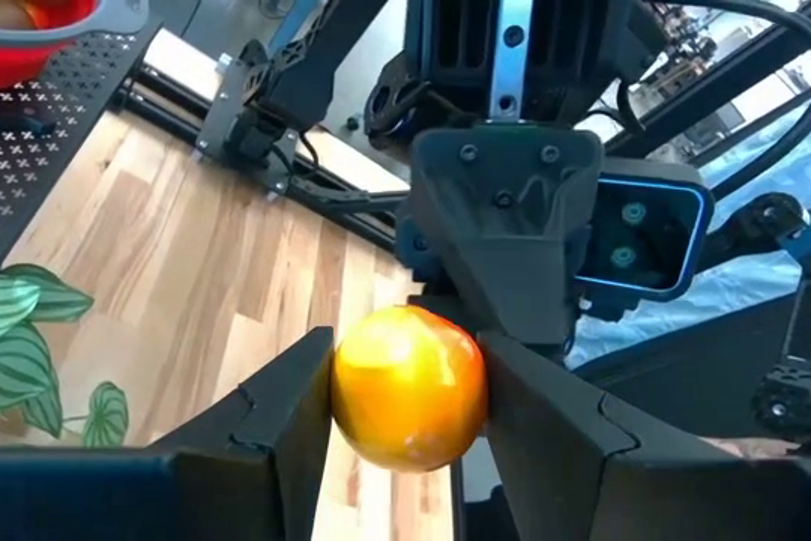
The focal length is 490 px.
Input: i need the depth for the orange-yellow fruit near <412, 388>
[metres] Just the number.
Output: 0.085
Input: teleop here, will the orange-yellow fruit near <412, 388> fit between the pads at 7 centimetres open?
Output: Yes.
